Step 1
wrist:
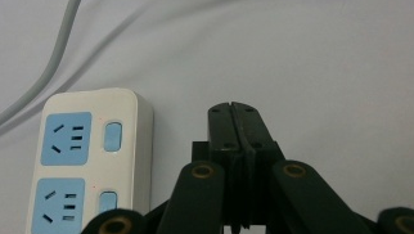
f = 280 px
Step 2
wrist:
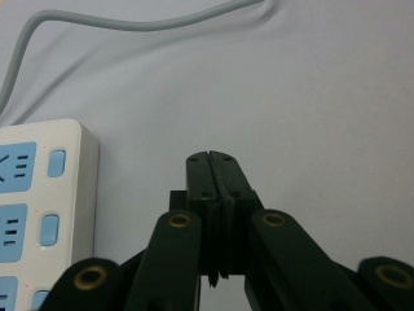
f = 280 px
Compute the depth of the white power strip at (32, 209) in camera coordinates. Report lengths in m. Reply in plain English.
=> Around 0.165 m.
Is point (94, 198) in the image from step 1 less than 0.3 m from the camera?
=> Yes.
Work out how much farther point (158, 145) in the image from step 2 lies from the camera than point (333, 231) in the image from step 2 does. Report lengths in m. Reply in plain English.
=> Close to 0.029 m.
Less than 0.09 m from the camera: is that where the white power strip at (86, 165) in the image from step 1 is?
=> No.
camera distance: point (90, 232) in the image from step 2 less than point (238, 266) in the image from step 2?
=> No.
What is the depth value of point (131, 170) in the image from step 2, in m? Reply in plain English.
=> I'd say 0.199 m.
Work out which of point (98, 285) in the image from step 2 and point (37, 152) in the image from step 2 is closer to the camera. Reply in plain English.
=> Going with point (98, 285) in the image from step 2.
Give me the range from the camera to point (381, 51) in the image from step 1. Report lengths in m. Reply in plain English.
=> 0.184 m from the camera.
